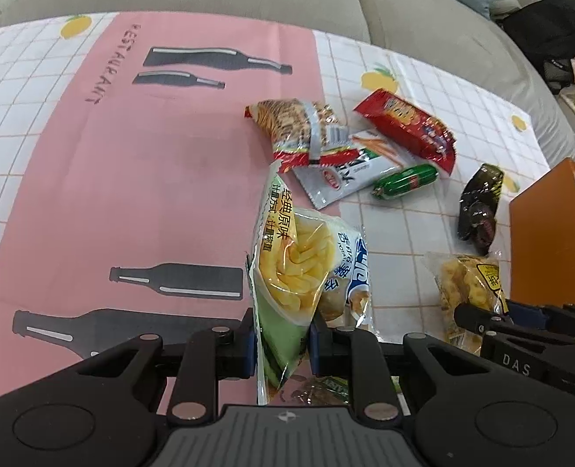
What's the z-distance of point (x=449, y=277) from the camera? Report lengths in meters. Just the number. 0.243
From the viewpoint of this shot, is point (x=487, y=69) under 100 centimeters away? Yep.
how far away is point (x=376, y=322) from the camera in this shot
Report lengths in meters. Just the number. 0.257
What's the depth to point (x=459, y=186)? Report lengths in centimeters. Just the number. 35.9
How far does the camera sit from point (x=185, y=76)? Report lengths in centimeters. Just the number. 32.3
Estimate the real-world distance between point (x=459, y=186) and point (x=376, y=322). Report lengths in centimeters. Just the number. 21.6
